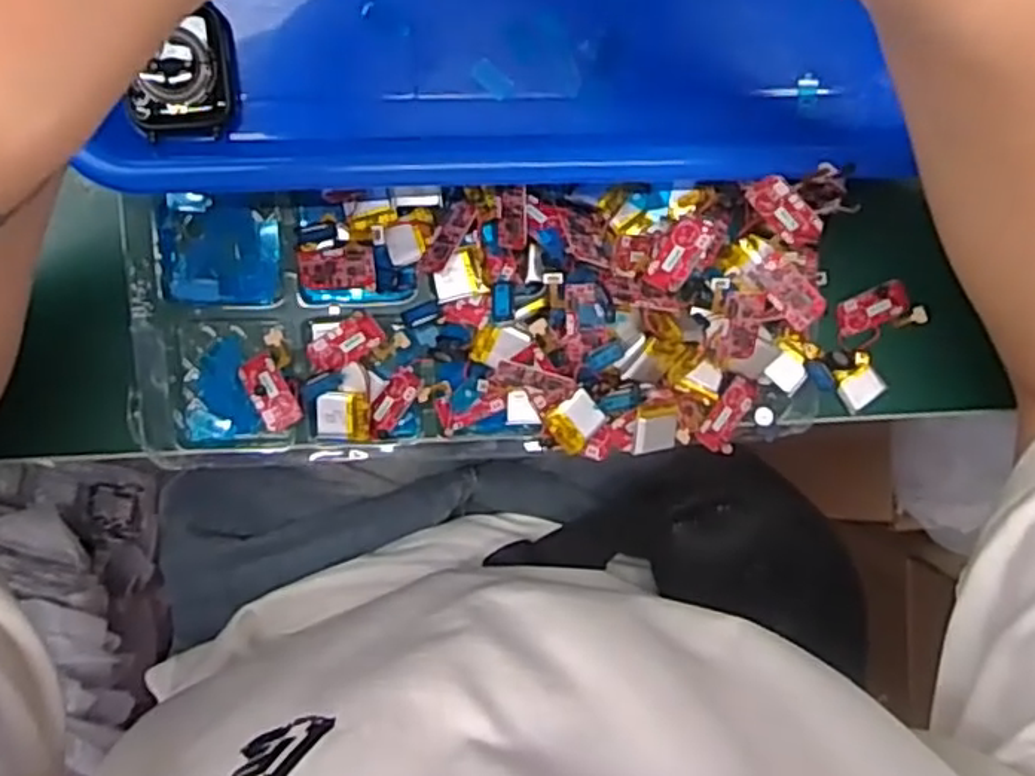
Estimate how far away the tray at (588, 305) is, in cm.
32.1
